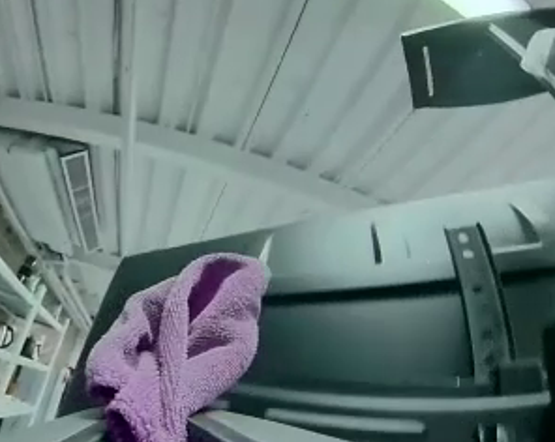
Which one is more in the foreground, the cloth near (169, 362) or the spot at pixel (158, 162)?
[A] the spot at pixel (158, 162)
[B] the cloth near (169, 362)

B

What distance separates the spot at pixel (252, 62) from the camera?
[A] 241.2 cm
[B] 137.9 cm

B

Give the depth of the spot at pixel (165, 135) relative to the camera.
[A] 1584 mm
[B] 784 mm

A

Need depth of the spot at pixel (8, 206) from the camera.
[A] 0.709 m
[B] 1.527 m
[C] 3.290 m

B

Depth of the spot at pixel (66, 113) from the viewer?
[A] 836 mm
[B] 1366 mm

B

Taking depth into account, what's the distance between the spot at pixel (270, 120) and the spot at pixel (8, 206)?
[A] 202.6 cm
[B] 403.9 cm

A

